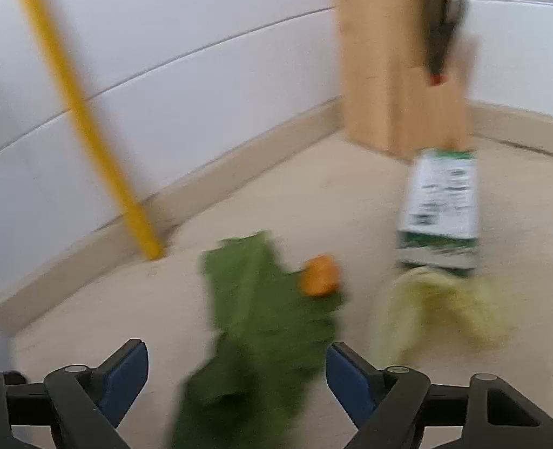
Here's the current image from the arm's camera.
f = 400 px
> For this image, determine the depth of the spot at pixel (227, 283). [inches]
12.7
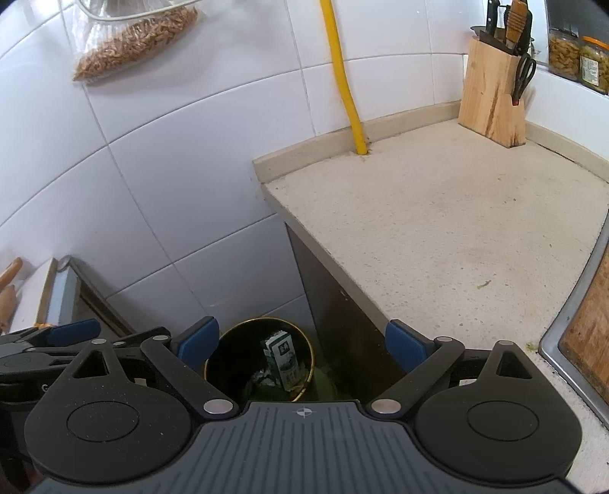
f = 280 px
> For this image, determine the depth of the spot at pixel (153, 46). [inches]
9.9
